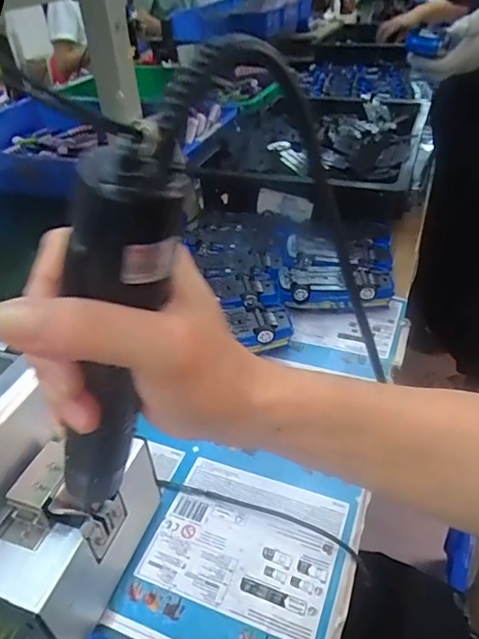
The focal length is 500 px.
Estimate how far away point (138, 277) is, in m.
0.206
